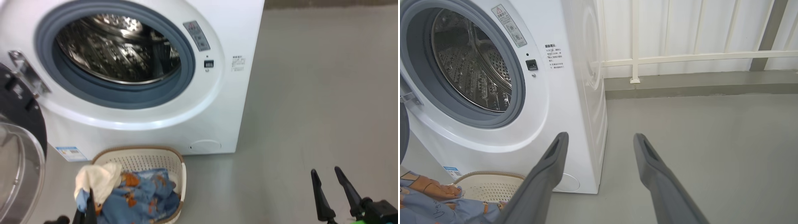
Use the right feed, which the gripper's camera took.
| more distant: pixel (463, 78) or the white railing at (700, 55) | the white railing at (700, 55) |
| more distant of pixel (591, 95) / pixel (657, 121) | pixel (657, 121) |
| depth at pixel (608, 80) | 49.2 inches |
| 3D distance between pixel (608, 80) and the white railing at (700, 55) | 24.1 inches |
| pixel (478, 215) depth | 14.8 inches |
